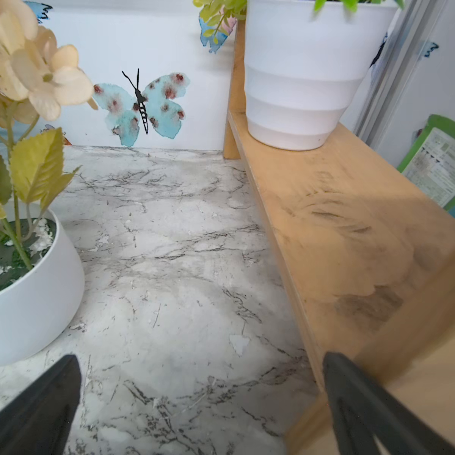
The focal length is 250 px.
The range from the camera to the small white flower pot @ column 309, row 52 is 21 cm.
The lateral offset of the small white flower pot @ column 309, row 52 from the gripper fingertips is 9 cm to the right.
The up/down offset of the small white flower pot @ column 309, row 52 from the tool axis, in the end effector's frame, is 11 cm up.
